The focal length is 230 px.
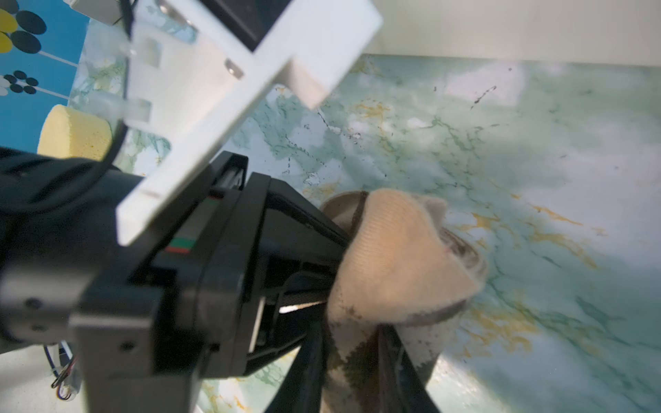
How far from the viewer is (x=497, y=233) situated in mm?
116

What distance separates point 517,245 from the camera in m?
0.113

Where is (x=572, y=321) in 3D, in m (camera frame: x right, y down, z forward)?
(0.100, 0.051, 0.103)

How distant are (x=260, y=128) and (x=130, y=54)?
0.122 metres

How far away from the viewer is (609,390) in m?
0.096

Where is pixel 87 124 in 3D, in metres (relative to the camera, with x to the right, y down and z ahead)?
(-0.316, -0.087, 0.278)

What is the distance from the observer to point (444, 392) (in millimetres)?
121

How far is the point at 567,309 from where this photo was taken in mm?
104

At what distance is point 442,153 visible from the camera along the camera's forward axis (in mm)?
129

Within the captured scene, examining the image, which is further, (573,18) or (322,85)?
(573,18)

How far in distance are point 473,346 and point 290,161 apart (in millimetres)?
155

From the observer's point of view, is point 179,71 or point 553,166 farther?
point 553,166

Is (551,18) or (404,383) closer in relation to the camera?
(404,383)

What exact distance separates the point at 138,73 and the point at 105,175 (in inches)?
1.54

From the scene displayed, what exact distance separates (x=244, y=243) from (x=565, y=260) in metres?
0.135

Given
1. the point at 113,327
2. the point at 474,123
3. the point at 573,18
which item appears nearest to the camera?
the point at 113,327

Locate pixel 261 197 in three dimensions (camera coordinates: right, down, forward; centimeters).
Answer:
(-3.5, -0.1, 9.2)

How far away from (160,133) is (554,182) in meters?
0.161

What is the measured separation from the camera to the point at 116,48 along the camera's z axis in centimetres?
30.4

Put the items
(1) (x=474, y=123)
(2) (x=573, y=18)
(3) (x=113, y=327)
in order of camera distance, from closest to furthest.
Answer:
(3) (x=113, y=327), (2) (x=573, y=18), (1) (x=474, y=123)

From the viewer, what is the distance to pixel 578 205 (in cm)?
10.4

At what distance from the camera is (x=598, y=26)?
0.091m

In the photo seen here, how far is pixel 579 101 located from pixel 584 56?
0.021m
